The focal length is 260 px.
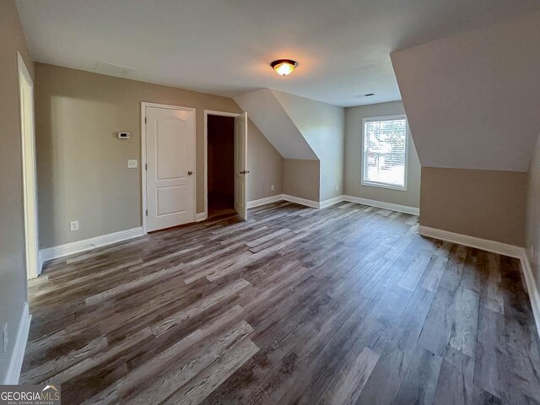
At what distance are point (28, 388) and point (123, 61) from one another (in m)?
3.26

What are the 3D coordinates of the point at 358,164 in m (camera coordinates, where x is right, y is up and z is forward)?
(2.17, 0.95, 6.32)

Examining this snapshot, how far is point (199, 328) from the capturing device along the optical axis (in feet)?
6.68

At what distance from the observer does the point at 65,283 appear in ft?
8.89

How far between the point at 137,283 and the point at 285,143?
4388 mm

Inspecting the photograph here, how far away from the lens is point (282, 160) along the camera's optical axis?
6.77 metres

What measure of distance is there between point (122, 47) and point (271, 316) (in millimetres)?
3115

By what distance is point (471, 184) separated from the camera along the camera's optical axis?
148 inches

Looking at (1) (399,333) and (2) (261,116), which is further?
(2) (261,116)

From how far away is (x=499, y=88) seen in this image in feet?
8.40

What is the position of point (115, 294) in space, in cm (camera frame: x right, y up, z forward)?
(-152, -91, 251)

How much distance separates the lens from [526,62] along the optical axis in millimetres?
2234

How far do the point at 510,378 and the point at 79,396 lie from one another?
2601 millimetres

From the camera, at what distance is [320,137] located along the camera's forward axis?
5754mm

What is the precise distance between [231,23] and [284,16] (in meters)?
0.47

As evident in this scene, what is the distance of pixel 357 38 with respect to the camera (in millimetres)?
2480

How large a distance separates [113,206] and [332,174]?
15.1 feet

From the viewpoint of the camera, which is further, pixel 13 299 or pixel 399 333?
pixel 399 333

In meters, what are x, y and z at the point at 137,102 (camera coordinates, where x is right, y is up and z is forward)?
(-2.02, 1.53, 3.93)

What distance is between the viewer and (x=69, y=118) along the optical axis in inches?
131

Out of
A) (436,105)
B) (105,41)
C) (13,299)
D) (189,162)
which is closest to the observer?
(13,299)

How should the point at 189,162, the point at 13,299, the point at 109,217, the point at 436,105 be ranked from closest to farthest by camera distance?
the point at 13,299 < the point at 436,105 < the point at 109,217 < the point at 189,162

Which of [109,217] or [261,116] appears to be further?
[261,116]
